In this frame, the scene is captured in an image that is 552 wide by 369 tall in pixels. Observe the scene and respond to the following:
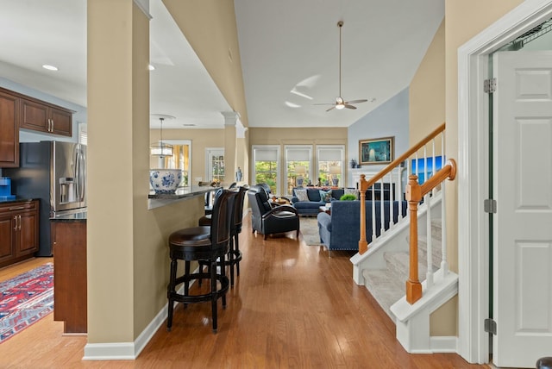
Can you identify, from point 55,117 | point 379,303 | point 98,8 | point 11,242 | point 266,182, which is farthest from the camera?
point 266,182

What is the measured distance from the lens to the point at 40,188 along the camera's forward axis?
13.7 ft

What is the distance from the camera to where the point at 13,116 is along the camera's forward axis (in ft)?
13.0

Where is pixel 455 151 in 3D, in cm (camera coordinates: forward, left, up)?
(199, -124, 23)

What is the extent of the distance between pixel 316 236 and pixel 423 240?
9.83 ft

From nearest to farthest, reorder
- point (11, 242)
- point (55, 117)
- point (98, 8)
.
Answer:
point (98, 8) → point (11, 242) → point (55, 117)

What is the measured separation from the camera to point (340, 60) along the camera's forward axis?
6676mm

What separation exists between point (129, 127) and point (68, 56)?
86.6 inches

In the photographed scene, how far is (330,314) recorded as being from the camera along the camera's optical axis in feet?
8.35

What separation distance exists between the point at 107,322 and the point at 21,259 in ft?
10.2

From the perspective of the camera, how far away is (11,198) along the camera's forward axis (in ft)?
13.1

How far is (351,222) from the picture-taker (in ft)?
13.9

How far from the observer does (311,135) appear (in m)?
10.3

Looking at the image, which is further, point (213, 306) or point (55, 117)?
point (55, 117)

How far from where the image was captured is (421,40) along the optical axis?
6.41 metres

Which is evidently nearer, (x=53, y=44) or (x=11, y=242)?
(x=53, y=44)

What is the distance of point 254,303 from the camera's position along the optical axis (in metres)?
2.76

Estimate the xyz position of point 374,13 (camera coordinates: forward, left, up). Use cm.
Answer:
(557, -190, 330)

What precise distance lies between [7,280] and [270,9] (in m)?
5.74

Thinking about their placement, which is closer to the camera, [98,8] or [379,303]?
[98,8]

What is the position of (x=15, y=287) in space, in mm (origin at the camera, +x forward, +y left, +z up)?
(3115, 2807, -1109)

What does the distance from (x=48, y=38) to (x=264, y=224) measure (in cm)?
401

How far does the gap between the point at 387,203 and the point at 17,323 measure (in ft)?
13.9
